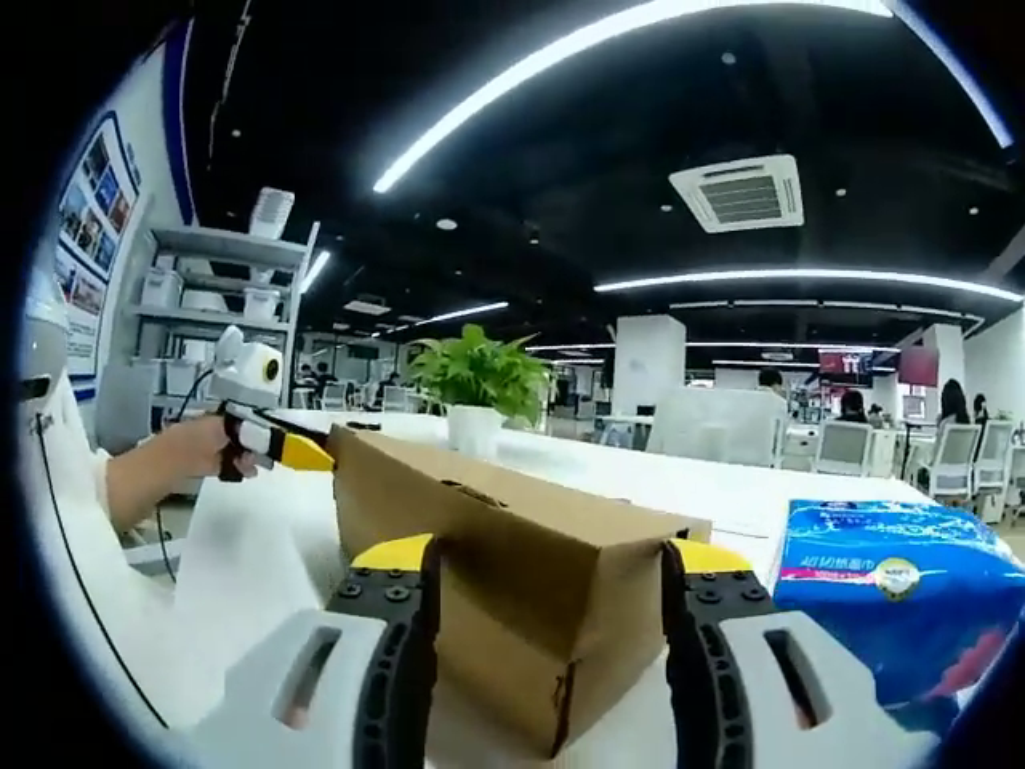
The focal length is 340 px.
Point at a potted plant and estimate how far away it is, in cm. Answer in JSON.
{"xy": [482, 377], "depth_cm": 80.9}
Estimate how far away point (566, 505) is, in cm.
12.5
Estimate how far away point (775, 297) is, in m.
3.801
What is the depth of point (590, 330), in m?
5.506
